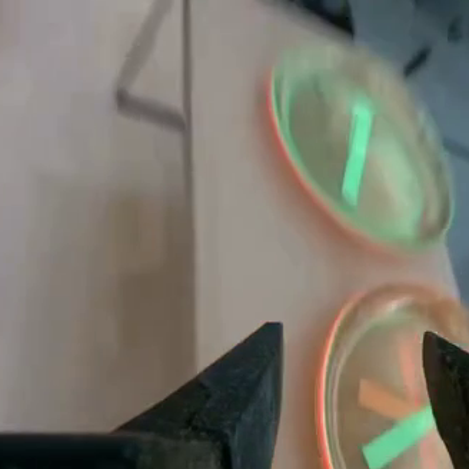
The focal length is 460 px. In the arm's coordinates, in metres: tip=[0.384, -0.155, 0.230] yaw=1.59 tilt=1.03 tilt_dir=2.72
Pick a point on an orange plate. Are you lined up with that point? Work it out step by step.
Orange plate: pixel (408, 401)
Spot straight below the gripper: (91, 448)
Offset right in the picture ≈ 0.116 m
Offset up in the picture ≈ 0.018 m
Picture right, in the arm's axes = (cos(yaw), sin(yaw)) = (cos(1.59), sin(1.59)) = (-0.019, 1.000)
Picture up, in the arm's axes = (-sin(yaw), cos(yaw)) = (-1.000, -0.019)
Move = offset right · picture right + offset up · picture up = 0.116 · (-0.019, 1.000) + 0.018 · (-1.000, -0.019) = (-0.020, 0.116) m
Target = tip + move = (0.384, -0.155) + (-0.020, 0.116) = (0.364, -0.039) m
Length of the move = √((-0.020)² + 0.116²) = 0.118 m
Lined up (within 0.02 m)? 0.118 ≥ 0.02, so no
